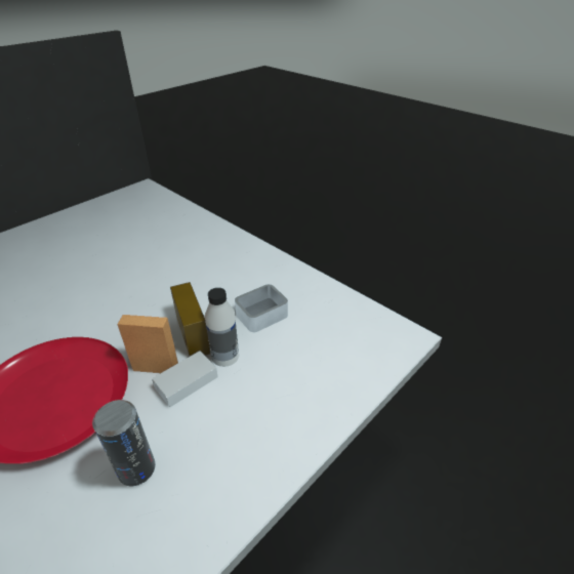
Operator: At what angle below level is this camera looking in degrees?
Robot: 39 degrees
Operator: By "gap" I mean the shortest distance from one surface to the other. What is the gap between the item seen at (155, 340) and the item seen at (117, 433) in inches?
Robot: 6 inches
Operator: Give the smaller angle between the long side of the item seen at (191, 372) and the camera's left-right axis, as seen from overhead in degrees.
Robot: 41 degrees
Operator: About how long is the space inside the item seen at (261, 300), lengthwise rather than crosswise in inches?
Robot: 3 inches
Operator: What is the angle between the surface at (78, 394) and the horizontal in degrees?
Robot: 0 degrees
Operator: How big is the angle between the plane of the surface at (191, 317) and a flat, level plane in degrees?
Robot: 0 degrees
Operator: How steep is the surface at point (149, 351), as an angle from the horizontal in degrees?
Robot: 90 degrees
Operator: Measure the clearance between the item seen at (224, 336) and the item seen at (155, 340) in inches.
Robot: 2 inches
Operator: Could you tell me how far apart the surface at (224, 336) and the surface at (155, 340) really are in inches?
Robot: 4 inches
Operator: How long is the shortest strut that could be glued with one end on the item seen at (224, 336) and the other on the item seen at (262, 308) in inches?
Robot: 2 inches
